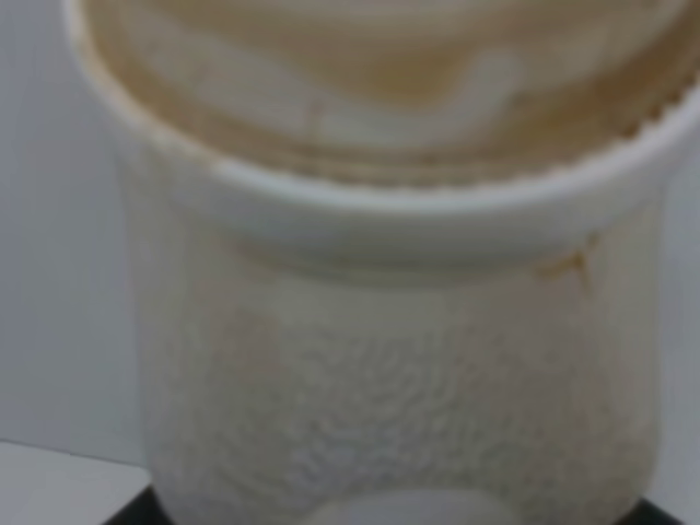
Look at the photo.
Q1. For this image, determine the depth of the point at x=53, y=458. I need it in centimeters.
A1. 50.9 centimeters

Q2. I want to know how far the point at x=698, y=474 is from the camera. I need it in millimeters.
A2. 311 millimeters

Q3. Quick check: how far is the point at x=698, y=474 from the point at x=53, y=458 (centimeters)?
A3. 44.0 centimeters

